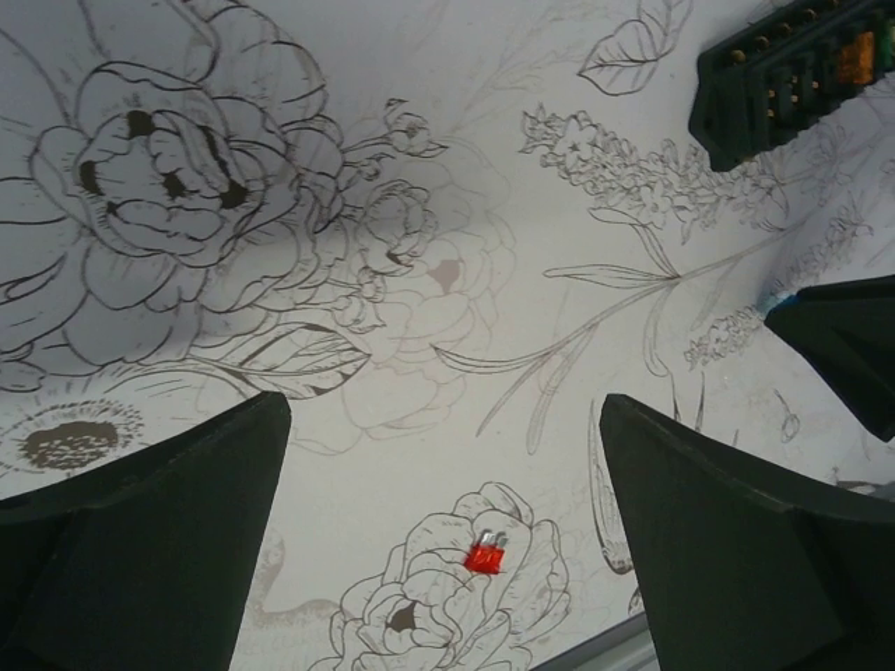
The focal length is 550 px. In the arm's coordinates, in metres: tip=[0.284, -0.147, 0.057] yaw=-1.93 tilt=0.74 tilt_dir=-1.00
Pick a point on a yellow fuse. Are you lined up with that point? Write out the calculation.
Yellow fuse: at (856, 59)
Going straight down, the gripper lands at: (358, 349)
Offset right in the image ≈ 0.213 m
Offset up in the image ≈ 0.104 m
Image right, in the arm's axes = (cos(yaw), sin(yaw)) = (cos(-1.93), sin(-1.93)) = (-0.352, -0.936)
Image up, in the arm's axes = (-sin(yaw), cos(yaw)) = (0.936, -0.352)
Move = offset right × image right + offset up × image up = 0.213 × (-0.352, -0.936) + 0.104 × (0.936, -0.352) = (0.022, -0.236) m
New position = tip + move = (0.284, -0.147) + (0.022, -0.236) = (0.306, -0.383) m
Distance to move = √(0.022² + (-0.236)²) = 0.237 m
Lined up (within 0.02 m)? 0.237 ≥ 0.02, so no
